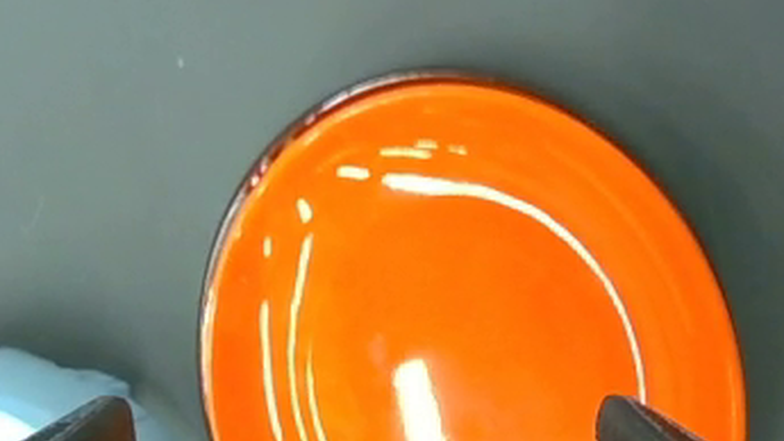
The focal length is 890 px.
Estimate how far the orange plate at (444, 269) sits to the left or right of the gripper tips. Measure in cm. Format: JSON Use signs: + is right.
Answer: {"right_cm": 1.9}
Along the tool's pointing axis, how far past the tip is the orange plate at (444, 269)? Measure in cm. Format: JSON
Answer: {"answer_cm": 7.3}
